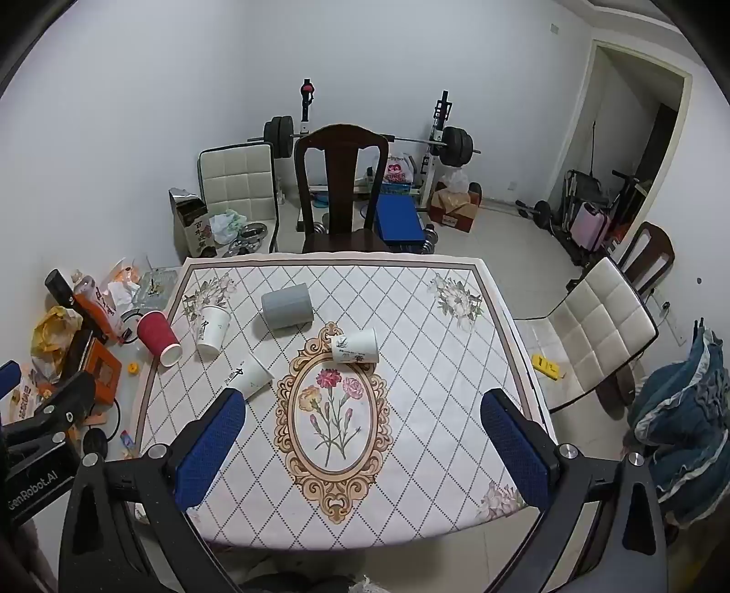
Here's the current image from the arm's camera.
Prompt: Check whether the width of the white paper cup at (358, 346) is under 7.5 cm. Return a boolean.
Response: true

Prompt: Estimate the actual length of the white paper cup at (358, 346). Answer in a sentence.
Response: Taking its longest dimension, the white paper cup at (358, 346) measures about 8 cm.

